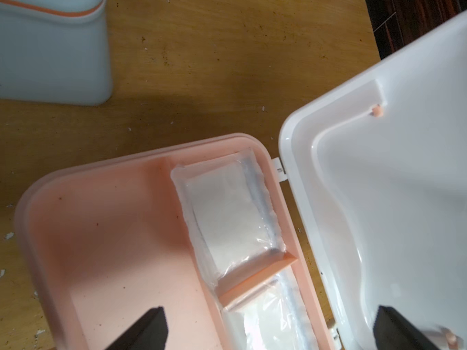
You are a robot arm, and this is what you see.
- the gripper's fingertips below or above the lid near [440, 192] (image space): below
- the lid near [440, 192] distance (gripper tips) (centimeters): 13.3
